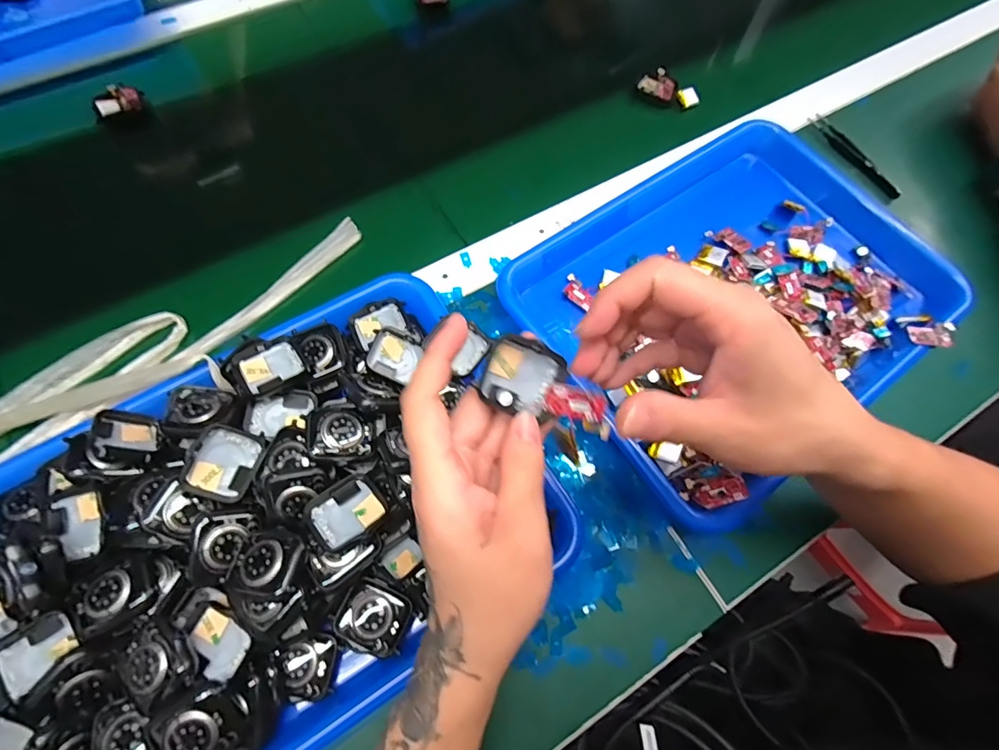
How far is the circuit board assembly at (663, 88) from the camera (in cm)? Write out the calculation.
Edges: (643, 75), (692, 108)
Physical size ≈ 6.3 cm
Size in the image = √((692 - 643)² + (108 - 75)²) = 59 px
Focal length ≈ 450 px
Distance from the camera = focal length × physical size / size in the image = 450 × 6.3 / 59 = 48.1 cm
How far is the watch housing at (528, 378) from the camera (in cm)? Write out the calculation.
Edges: (488, 352), (565, 381)
Physical size ≈ 4.2 cm
Size in the image = √((565 - 488)² + (381 - 352)²) = 82 px
Distance from the camera = focal length × physical size / size in the image = 450 × 4.2 / 82 = 23.0 cm
